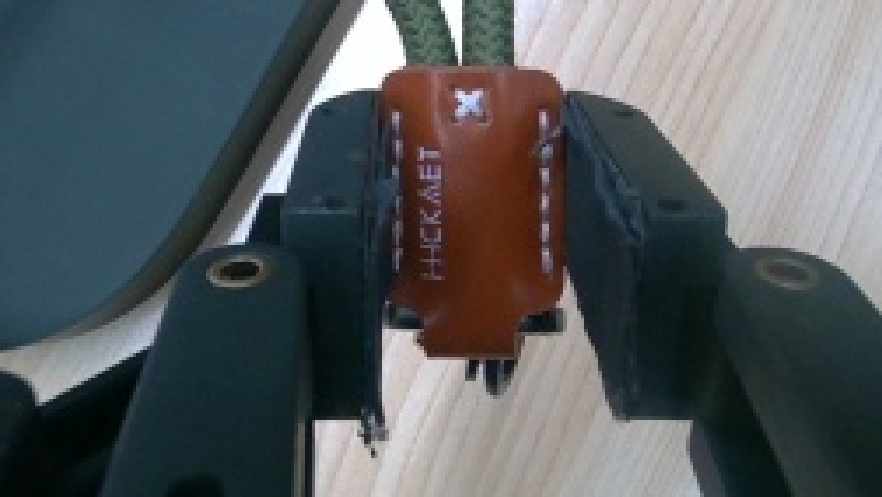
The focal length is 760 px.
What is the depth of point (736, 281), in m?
0.075
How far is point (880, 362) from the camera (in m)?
0.064
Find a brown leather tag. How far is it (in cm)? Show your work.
Pixel: (470, 120)
Edges: (470, 68), (470, 358)
Span in pixels = 358 − 68 = 290 px
Physical span ≈ 3.8 cm
Distance from the camera = focal length × physical span / span in pixels = 760 × 3.8 / 290 = 10.0 cm
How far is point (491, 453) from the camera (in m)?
0.229
